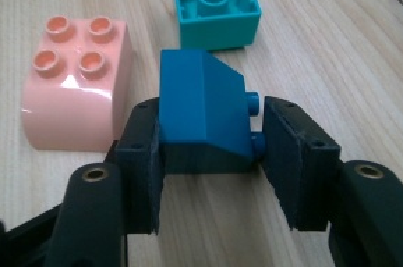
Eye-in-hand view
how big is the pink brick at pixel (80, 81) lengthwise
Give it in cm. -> 4.9 centimeters
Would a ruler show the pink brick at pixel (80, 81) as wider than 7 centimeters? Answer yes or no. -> no
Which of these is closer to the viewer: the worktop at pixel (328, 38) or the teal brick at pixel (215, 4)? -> the teal brick
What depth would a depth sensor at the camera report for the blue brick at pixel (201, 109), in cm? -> 8.0 centimeters
